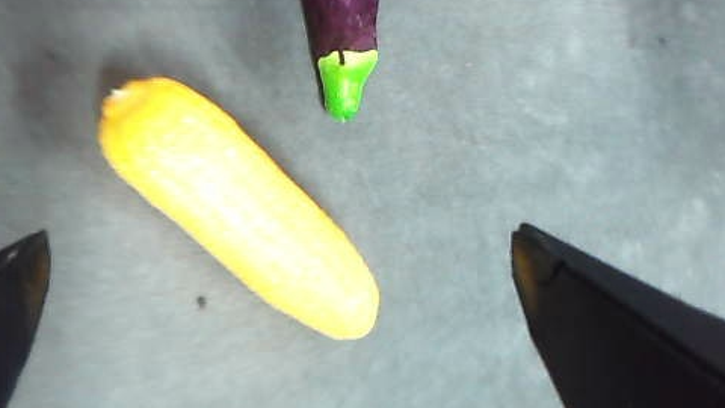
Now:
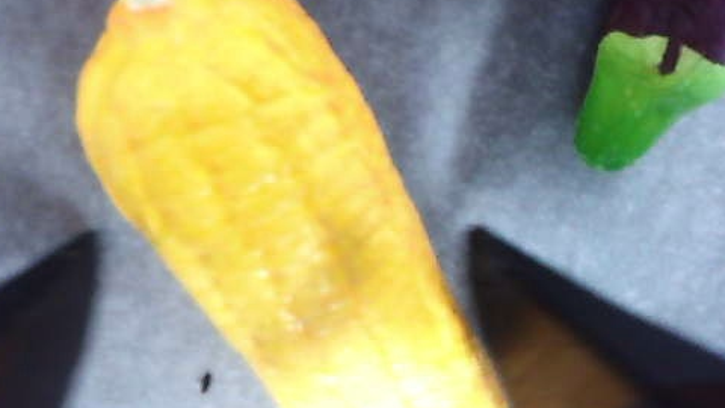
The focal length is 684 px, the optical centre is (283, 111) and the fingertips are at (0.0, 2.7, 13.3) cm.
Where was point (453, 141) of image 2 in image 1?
[277, 133]
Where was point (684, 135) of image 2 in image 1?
[382, 97]
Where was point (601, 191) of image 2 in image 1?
[357, 136]
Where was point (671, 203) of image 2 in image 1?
[394, 132]
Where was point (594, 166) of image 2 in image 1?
[346, 125]
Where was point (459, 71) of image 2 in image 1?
[265, 99]
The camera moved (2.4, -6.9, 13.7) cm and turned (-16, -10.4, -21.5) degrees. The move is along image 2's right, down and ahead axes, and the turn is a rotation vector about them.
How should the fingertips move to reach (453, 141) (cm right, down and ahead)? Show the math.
Match in image 1: (277, 133)
Lens distortion: small
With the camera's turn undone = (277, 133) rotated by (16, 10.4, 21.5) degrees = (431, -38)
Parallax in y = -38 - 141 = -179 px
Pixels from centre = -38 - 111 = -149 px
Depth = (focal length × move down - pixels from centre × move ahead) / parallax = (684 × (-6.9) - (-149) × 13.7) / (-179) = (-4719.6 - (-2041.3)) / (-179) = -2678.3 / (-179) = 15.0 cm
Right of the camera = (x - centre x) × depth / focal length = (453 - 283) × 15.0 / 684 = 3.7 cm
Down from the camera = (y - centre y) × depth / focal length = (141 - 111) × 15.0 / 684 = 0.7 cm
Offset = (right, down, depth) - fingertips = (3.7, 0.7, 15.0) - (0.0, 2.7, 13.3) = (3.7, -2.0, 1.7) cm
Between the fingers? no
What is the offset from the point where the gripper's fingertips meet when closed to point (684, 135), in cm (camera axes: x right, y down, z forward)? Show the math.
Match in image 1: (382, 97)
Lens distortion: small
With the camera's turn undone = (382, 97) rotated by (16, 10.4, 21.5) degrees = (554, -35)
Parallax in y = -35 - 135 = -170 px
Pixels from centre = -35 - 111 = -146 px
Depth = (focal length × move down - pixels from centre × move ahead) / parallax = (684 × (-6.9) - (-146) × 13.7) / (-170) = (-4719.6 - (-2000.2)) / (-170) = -2719.4 / (-170) = 16.0 cm
Right of the camera = (x - centre x) × depth / focal length = (684 - 283) × 16.0 / 684 = 9.4 cm
Down from the camera = (y - centre y) × depth / focal length = (135 - 111) × 16.0 / 684 = 0.6 cm
Offset = (right, down, depth) - fingertips = (9.4, 0.6, 16.0) - (0.0, 2.7, 13.3) = (9.4, -2.1, 2.7) cm
Between the fingers? no
